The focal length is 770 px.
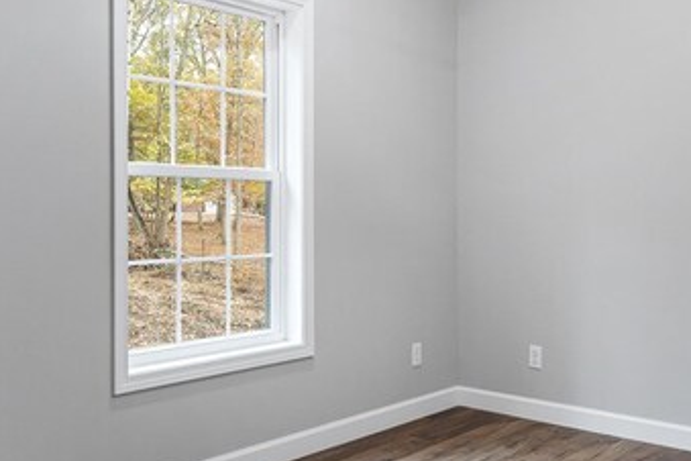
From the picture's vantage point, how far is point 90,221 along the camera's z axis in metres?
2.91

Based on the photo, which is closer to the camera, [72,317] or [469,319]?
[72,317]

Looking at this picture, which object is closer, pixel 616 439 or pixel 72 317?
pixel 72 317

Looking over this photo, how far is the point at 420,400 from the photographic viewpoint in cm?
436

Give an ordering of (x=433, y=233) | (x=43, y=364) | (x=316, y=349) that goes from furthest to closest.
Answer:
(x=433, y=233) > (x=316, y=349) > (x=43, y=364)

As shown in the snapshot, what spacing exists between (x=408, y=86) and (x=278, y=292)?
139 cm

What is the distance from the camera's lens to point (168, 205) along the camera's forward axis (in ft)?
10.8

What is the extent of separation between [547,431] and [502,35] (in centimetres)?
221

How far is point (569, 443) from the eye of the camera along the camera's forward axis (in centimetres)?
387

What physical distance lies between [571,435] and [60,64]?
299 cm

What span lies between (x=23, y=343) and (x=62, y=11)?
3.87ft

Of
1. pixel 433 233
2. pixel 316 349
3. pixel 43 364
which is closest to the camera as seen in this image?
pixel 43 364

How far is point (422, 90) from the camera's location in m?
4.37

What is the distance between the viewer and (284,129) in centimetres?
373

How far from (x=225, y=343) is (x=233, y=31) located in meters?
1.41

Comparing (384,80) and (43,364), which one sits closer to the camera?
(43,364)

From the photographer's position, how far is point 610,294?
3.99m

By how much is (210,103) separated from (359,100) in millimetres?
865

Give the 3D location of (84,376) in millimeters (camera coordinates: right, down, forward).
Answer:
(-947, 527, 2912)

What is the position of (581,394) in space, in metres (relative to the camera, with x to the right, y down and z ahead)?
(1.26, 0.87, 4.11)

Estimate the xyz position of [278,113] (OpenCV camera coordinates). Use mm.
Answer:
(-321, -567, 3726)

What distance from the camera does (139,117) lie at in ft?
10.4

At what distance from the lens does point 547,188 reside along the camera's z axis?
423cm
